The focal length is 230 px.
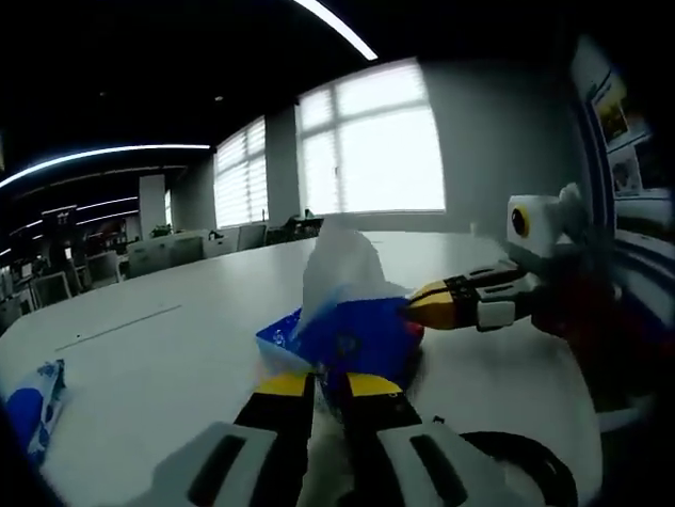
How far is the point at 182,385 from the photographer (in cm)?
14.2

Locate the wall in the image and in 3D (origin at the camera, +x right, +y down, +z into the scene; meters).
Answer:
(497, 136), at (1.481, -1.111, 1.489)

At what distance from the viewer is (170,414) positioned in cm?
10.4

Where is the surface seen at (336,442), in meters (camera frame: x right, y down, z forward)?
(0.000, 0.114, 0.101)

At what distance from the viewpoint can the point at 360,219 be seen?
2400 millimetres

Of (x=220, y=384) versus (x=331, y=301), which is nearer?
(x=331, y=301)

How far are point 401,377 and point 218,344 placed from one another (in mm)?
202

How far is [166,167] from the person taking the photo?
364.4cm

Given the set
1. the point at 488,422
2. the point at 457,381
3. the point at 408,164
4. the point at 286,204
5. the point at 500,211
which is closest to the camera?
the point at 488,422

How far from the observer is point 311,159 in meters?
2.67

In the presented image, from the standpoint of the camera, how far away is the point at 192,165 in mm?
4216

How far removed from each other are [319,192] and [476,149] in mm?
1837

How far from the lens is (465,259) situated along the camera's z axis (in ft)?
1.76

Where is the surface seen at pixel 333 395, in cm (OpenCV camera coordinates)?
(-0.2, 7.5, 10.2)

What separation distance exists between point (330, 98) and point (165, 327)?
9.936 ft

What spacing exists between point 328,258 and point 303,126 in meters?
3.11

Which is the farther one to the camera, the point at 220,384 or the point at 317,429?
the point at 220,384

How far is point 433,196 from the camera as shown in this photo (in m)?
1.99
